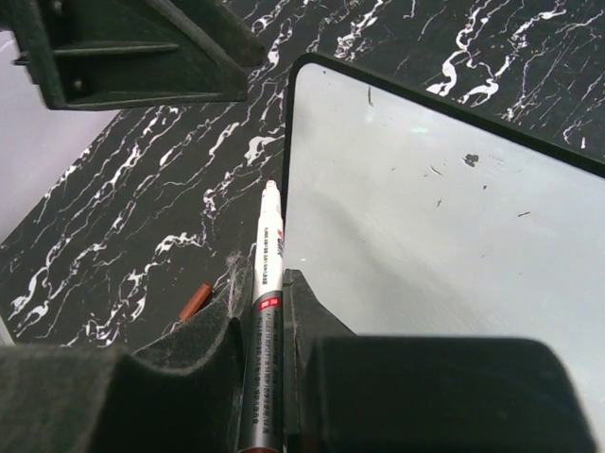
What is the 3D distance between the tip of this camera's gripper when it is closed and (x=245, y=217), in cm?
28.9

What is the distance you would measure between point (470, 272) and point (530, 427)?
0.210 meters

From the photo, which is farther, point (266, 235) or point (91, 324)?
point (91, 324)

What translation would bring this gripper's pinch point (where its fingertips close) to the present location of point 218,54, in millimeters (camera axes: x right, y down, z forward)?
(-24, -94, 28)

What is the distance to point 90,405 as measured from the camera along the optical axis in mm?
32

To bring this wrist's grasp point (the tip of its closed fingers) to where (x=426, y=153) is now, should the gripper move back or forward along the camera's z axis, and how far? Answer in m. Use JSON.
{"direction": "forward", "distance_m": 0.066}

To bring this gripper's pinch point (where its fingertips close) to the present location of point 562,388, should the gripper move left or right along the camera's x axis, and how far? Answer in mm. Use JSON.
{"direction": "right", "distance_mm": 33}

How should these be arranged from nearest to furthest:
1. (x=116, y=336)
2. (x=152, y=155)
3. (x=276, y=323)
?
(x=276, y=323) → (x=116, y=336) → (x=152, y=155)

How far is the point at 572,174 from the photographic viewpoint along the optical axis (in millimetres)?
172

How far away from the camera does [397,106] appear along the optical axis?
21.4 centimetres

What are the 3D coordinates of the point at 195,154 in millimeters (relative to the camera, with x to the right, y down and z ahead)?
(-132, -89, 500)

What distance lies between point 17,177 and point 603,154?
708mm

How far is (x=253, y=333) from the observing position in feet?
0.372

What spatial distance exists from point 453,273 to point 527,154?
0.080m

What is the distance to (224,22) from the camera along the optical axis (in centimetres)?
22.7

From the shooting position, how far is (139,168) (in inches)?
20.74

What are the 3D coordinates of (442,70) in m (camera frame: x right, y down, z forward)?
(0.144, -0.160, 0.424)

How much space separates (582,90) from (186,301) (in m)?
0.415

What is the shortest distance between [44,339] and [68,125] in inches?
12.44

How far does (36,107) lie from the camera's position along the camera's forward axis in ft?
1.821

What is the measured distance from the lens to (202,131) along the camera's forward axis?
513 mm

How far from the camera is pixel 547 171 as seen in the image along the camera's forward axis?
7.03 inches

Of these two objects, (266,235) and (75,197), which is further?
(75,197)

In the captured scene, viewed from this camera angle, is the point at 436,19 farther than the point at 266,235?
Yes

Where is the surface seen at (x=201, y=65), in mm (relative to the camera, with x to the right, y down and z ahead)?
(-44, -71, 178)

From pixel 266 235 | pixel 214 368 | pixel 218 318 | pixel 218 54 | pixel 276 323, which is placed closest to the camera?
pixel 214 368

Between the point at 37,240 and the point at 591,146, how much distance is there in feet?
2.078
